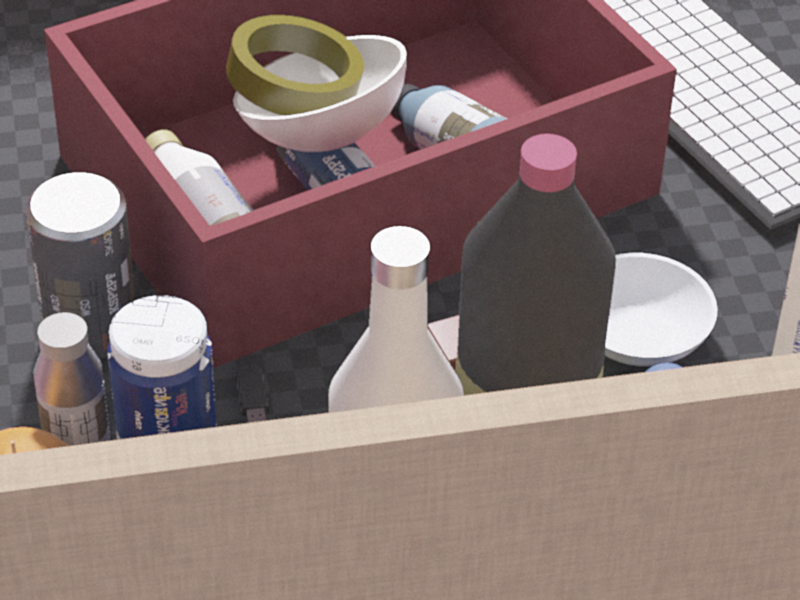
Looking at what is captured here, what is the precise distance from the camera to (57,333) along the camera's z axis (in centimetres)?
129.5

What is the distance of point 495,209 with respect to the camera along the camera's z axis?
3.834 ft

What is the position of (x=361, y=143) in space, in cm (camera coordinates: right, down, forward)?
(-3.0, -12.1, 161.2)

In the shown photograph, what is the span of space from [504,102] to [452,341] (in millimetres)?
307

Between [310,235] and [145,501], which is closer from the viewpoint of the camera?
[145,501]

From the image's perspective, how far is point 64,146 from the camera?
1.58 m

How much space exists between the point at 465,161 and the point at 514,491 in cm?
56.5

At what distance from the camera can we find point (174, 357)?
1258mm

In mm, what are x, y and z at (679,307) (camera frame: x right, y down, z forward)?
(199, 5, 1479)

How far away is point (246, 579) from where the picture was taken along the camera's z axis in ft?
3.00

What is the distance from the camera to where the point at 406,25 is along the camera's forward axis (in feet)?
5.54

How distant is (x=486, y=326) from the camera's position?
118.2 centimetres

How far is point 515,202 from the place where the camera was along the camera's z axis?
3.770 ft

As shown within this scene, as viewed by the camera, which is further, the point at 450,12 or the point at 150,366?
the point at 450,12

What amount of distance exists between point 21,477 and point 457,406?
0.603 feet

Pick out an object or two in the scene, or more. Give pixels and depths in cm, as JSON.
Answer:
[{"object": "bottle", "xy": [70, 383], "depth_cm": 130.4}]

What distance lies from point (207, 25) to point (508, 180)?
27.4cm

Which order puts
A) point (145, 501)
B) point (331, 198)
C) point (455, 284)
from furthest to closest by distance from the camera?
point (455, 284) → point (331, 198) → point (145, 501)
